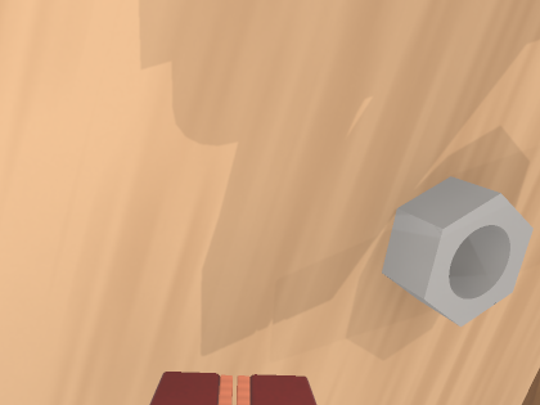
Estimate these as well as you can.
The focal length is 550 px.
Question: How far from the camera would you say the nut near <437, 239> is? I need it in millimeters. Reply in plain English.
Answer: The range from the camera to the nut near <437, 239> is 107 millimetres.

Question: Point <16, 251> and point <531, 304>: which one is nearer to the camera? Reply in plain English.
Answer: Of point <16, 251> and point <531, 304>, the shallower in depth is point <16, 251>.

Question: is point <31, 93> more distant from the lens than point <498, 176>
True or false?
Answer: False.

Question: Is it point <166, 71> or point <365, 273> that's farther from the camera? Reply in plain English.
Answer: Between point <365, 273> and point <166, 71>, the one that lies farther from the camera is point <365, 273>.

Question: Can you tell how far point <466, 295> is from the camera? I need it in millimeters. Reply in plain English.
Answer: The range from the camera to point <466, 295> is 118 millimetres.

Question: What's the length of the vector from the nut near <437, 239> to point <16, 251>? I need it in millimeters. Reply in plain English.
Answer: Straight-line distance, the nut near <437, 239> to point <16, 251>: 76 millimetres.

